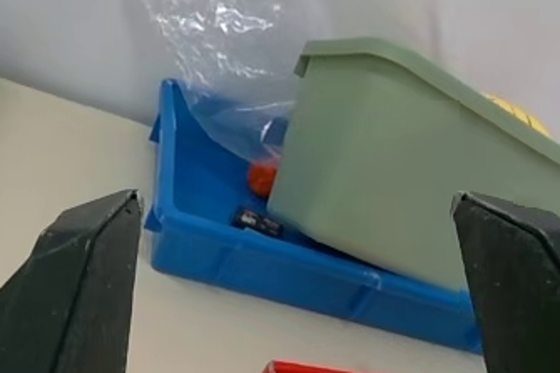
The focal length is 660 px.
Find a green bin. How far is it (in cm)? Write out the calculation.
Position in the image: (388, 134)
Edge pixels: (386, 267), (474, 90)
Apparent size = √((474 − 386)² + (267 − 90)²) = 198 px
Real size ≈ 15.2 cm
Depth = focal length × real size / apparent size = 660 × 15.2 / 198 = 50.7 cm
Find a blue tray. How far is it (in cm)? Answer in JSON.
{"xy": [254, 255], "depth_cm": 48.4}
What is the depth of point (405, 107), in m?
0.49
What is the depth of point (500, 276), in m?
0.09
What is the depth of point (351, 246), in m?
0.50
